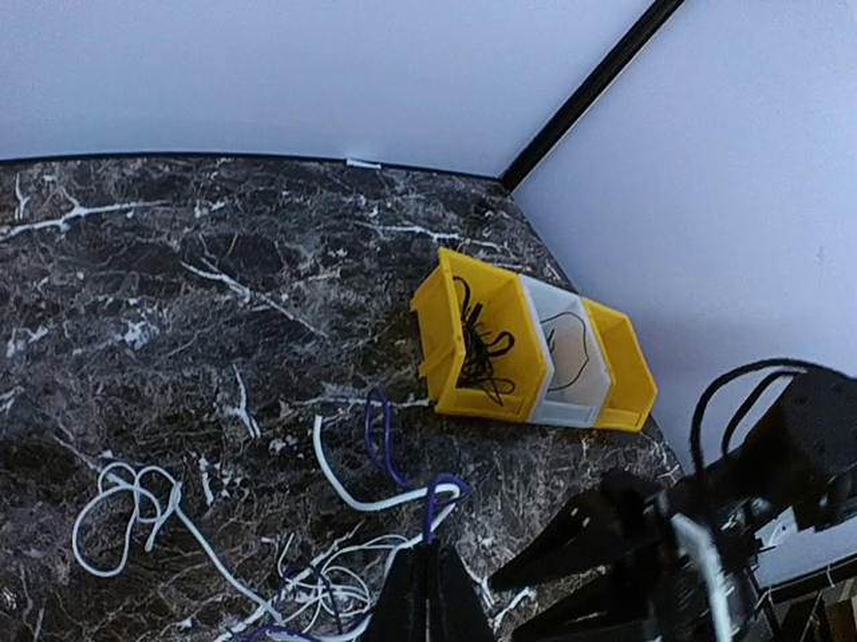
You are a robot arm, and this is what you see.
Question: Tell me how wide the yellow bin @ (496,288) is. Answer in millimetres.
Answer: 129 mm.

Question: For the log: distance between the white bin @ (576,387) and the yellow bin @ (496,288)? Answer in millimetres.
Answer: 165 mm.

